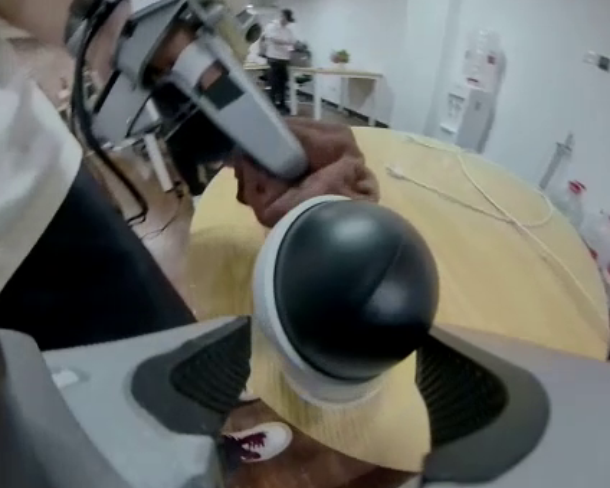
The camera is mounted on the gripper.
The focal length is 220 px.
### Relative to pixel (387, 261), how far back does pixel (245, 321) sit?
Around 31 millimeters, I think.

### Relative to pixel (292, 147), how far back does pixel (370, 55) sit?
Around 1775 millimeters, I think.

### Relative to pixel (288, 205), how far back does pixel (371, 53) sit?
Around 1733 millimeters, I think.

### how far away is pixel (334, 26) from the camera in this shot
2140 millimeters or so.

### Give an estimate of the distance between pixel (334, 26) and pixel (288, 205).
They're about 3619 millimeters apart.

